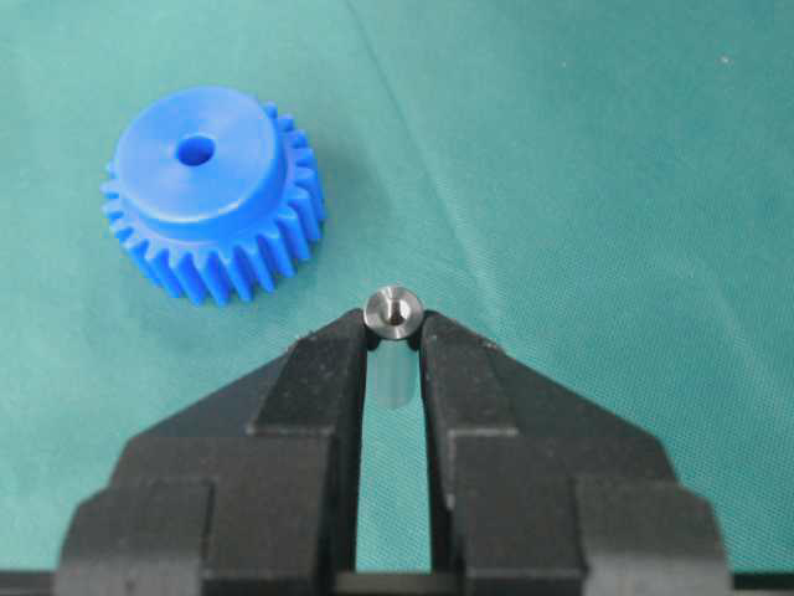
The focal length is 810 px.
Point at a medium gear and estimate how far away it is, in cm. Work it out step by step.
Pixel: (214, 191)
Opposite edges: (148, 108), (281, 274)
Span in pixels = √((281 − 148)² + (274 − 108)²) = 213 px
Actual span ≈ 7.8 cm
Depth = focal length × actual span / span in pixels = 810 × 7.8 / 213 = 29.7 cm
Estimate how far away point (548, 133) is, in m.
0.33
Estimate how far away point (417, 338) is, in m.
0.15
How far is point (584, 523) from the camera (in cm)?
8.0
